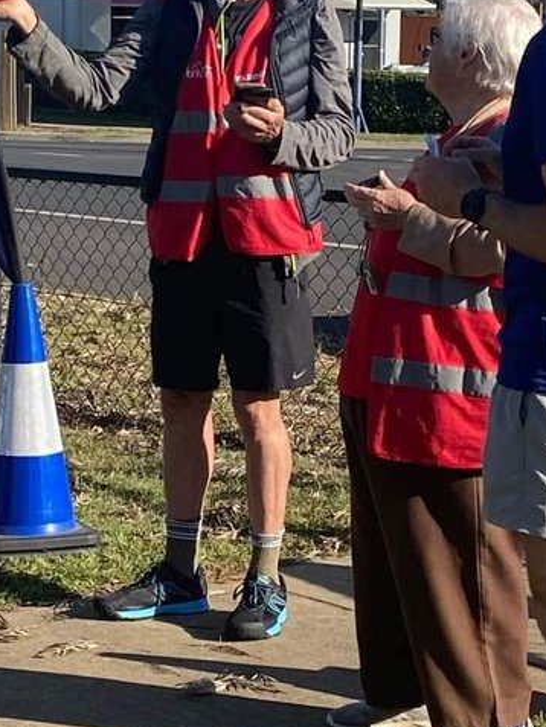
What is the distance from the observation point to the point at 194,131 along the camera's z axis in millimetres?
4730

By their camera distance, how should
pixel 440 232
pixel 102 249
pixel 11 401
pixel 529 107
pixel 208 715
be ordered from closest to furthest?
1. pixel 529 107
2. pixel 440 232
3. pixel 208 715
4. pixel 11 401
5. pixel 102 249

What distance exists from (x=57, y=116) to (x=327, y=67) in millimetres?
33613

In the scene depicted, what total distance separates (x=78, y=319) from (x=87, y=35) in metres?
29.9

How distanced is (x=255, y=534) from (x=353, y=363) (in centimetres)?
97

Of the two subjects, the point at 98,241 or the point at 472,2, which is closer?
the point at 472,2

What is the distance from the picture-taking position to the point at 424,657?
12.8 ft

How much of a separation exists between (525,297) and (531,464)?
11.9 inches

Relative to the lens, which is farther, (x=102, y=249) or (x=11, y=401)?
(x=102, y=249)

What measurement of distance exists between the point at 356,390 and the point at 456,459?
0.31 m

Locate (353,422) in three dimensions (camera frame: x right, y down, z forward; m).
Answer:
(0.19, 0.14, 4.04)

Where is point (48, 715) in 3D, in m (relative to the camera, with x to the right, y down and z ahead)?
(-0.54, 0.85, 4.24)

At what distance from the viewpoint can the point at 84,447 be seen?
6985 millimetres

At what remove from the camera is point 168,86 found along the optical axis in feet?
15.7

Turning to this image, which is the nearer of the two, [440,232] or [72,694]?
[440,232]

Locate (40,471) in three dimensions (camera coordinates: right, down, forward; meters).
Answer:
(-0.73, 0.34, 5.46)

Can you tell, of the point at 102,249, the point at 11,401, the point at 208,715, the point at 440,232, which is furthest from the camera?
the point at 102,249

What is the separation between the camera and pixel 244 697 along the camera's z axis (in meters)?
4.42

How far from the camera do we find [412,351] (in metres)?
3.86

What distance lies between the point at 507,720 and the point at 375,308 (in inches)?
38.6

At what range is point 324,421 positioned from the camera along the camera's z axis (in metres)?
7.47

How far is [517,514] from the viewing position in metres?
3.14

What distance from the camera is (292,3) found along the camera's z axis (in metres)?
4.70
